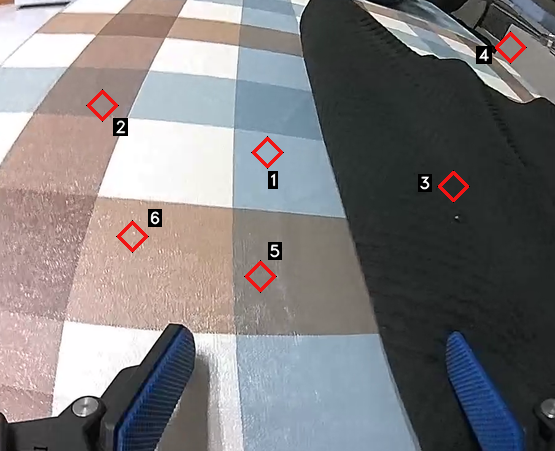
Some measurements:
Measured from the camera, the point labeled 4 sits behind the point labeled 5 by 36.3 inches.
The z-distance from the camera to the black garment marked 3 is 10.0 inches.
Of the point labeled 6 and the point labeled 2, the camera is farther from the point labeled 2.
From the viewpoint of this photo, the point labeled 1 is 10.0 inches away.
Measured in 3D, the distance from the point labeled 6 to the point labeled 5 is 2.7 inches.
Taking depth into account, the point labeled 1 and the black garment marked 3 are 5.3 inches apart.
